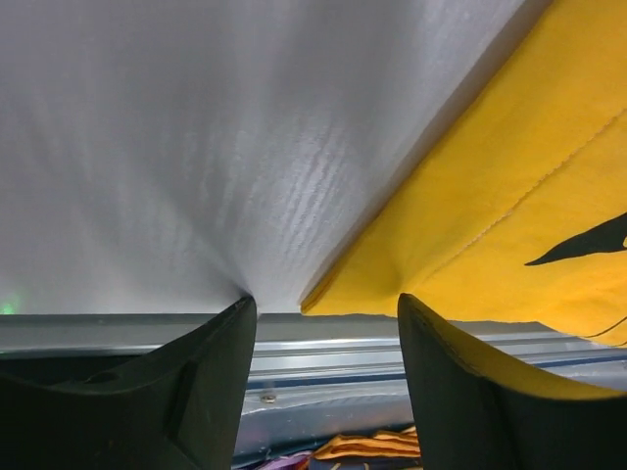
Relative to the gripper, is the cloth located at (509, 176) on the left? (yes/no)
No
